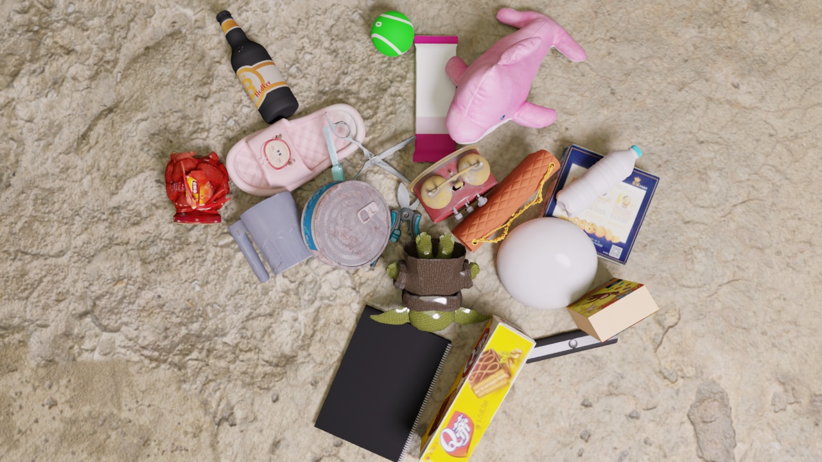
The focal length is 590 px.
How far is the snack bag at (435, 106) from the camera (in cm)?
91.7
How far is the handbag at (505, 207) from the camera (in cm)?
86.8
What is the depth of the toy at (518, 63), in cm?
84.1
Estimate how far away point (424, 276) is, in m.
0.836
